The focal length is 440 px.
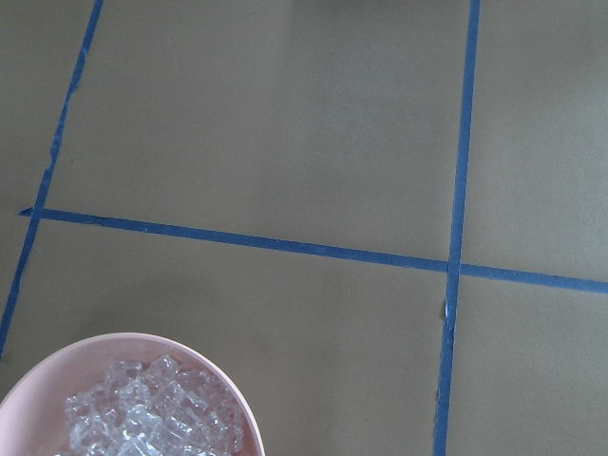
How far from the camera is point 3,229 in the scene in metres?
0.43

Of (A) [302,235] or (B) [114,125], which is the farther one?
(B) [114,125]

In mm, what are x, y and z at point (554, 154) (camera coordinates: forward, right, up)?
(411, 234, 68)

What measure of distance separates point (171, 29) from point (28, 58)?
6.21 inches

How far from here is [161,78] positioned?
0.46 m

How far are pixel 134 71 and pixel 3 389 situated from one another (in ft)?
1.08

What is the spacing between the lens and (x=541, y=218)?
0.40 metres

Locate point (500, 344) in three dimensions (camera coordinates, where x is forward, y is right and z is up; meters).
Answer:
(0.378, 0.168, -0.101)

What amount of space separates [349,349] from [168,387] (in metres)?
0.15

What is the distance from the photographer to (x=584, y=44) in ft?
1.42

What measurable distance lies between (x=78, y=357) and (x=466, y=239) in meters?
0.34

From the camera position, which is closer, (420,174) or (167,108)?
(420,174)

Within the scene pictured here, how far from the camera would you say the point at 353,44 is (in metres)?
0.45

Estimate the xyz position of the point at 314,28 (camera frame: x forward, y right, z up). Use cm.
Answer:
(45.7, 1.0, 20.7)

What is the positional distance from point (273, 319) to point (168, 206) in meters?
0.15

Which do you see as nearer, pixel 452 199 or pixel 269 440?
pixel 269 440

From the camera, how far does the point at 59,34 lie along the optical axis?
47.5cm

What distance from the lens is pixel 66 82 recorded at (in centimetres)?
46.1

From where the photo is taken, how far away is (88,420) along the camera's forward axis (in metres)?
0.34

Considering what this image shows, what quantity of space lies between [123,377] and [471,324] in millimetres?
295

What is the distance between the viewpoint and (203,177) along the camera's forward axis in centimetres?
42.9
